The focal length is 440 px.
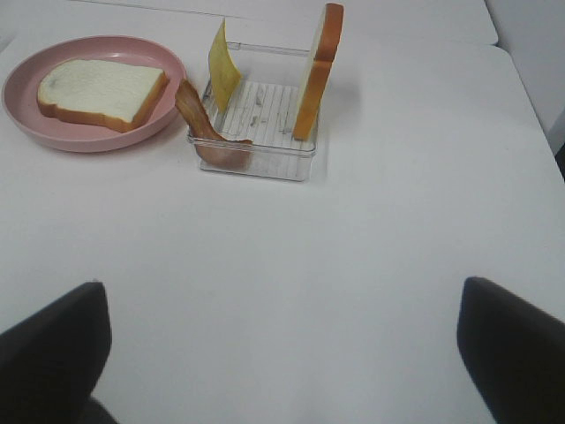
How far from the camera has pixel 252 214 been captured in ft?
1.47

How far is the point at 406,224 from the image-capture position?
1.469 feet

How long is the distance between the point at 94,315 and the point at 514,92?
2.077 ft

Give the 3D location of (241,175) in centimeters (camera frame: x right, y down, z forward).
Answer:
(-4.5, -2.2, 48.0)

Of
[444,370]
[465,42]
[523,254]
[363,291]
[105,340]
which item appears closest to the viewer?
[105,340]

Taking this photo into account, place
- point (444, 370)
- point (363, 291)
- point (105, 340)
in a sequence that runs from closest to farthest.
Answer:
point (105, 340) < point (444, 370) < point (363, 291)

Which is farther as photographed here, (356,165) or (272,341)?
(356,165)

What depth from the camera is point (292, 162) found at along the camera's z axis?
0.46 m

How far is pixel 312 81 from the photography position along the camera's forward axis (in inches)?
17.70

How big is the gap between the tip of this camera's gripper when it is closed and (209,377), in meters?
0.25

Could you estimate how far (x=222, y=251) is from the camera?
0.42m

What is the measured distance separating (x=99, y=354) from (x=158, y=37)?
618mm

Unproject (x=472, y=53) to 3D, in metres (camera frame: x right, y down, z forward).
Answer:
(0.283, -0.212, 0.663)

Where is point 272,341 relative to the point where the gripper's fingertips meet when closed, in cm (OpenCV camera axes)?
(-0.8, 8.8, 24.1)

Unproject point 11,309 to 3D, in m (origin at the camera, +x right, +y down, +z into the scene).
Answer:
(-0.225, 0.094, 0.370)

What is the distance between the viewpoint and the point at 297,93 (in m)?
0.58

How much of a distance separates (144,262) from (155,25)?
16.64 inches

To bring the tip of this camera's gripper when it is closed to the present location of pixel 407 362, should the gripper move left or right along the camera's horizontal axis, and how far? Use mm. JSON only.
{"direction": "right", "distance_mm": 100}

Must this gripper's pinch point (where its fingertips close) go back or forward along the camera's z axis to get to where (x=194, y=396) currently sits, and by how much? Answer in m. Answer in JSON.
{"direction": "forward", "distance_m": 0.212}

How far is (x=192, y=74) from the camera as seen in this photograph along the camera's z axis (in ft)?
1.96

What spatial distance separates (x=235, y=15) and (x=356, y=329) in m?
0.54

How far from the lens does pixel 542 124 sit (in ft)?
1.84

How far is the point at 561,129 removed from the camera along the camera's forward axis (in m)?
0.54

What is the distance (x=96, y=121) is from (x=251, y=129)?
0.568 ft

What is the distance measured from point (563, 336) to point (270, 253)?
33.7 centimetres

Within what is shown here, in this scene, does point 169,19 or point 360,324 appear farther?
point 169,19

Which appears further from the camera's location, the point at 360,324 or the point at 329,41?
the point at 329,41
